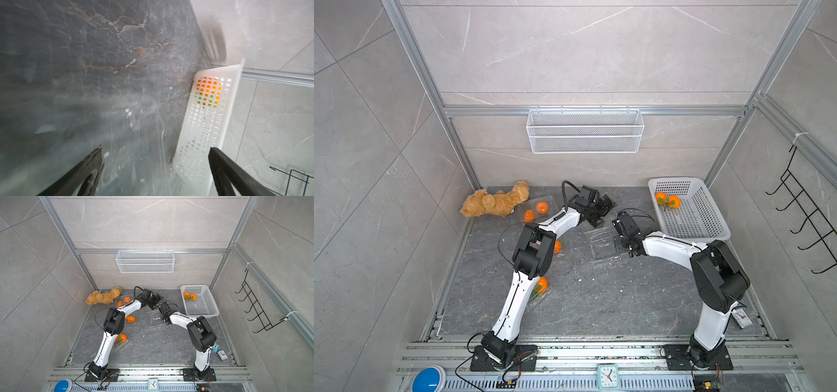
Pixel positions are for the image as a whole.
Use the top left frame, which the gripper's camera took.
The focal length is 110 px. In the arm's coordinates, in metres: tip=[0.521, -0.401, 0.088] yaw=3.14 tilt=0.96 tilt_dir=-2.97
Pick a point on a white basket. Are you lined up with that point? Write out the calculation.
White basket: pixel (212, 128)
Spot straight below the gripper: (112, 129)
Gap right in the image ≈ 0.191 m
Gap up in the image ≈ -0.077 m
Image right, in the arm's axes = (cos(yaw), sin(yaw)) = (cos(3.14), sin(3.14)) = (-1.000, 0.002)
Image up, in the arm's axes = (-sin(yaw), cos(yaw)) = (-0.002, -1.000)
Move = gap right · image right + gap up · image up = 0.191 · (-1.000, 0.002) + (-0.077) · (-0.002, -1.000) = (-0.191, 0.077) m
New position = tip + move = (0.521, -0.401) + (-0.191, 0.077) = (0.330, -0.324) m
Distance to move = √((-0.191)² + 0.077²) = 0.206 m
Lined up (within 0.02 m)? 0.206 ≥ 0.02, so no
